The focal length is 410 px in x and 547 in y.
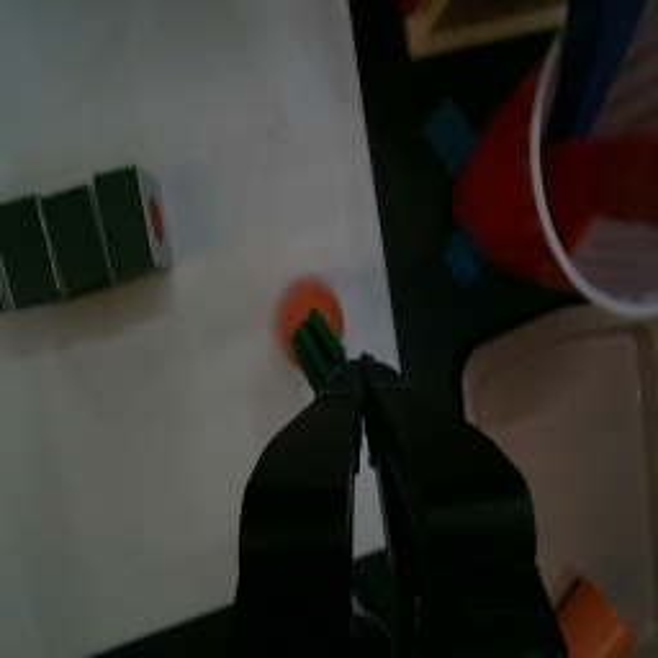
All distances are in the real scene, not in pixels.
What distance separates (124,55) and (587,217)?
0.23 meters

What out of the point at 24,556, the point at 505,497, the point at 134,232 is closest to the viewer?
the point at 505,497

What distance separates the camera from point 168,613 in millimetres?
236

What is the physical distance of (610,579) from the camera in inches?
11.90

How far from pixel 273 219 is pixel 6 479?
0.18 meters

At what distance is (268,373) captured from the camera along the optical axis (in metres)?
0.24

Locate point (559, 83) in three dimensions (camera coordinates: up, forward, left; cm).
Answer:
(7.3, 15.9, -9.1)

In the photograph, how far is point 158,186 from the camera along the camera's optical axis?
0.724ft

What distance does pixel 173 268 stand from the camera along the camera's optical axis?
0.23 m

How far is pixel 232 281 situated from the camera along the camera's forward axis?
0.759 ft

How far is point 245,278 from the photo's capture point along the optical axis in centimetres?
23.2

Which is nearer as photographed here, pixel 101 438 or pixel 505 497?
pixel 505 497

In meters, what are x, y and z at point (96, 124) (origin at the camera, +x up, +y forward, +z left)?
(0.081, 0.214, 0.126)

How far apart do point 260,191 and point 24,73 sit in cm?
12.7

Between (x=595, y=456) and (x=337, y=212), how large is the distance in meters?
0.23

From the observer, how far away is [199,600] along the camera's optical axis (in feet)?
0.78

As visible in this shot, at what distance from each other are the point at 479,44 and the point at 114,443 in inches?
11.14

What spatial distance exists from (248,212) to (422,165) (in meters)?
0.11

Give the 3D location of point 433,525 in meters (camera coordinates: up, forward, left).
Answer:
(-0.026, 0.070, -0.018)

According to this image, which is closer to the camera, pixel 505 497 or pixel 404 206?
pixel 505 497

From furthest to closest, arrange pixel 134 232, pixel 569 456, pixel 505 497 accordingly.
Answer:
pixel 569 456 → pixel 134 232 → pixel 505 497

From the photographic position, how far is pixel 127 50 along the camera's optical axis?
0.704 ft

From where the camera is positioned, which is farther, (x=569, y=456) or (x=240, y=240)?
(x=569, y=456)
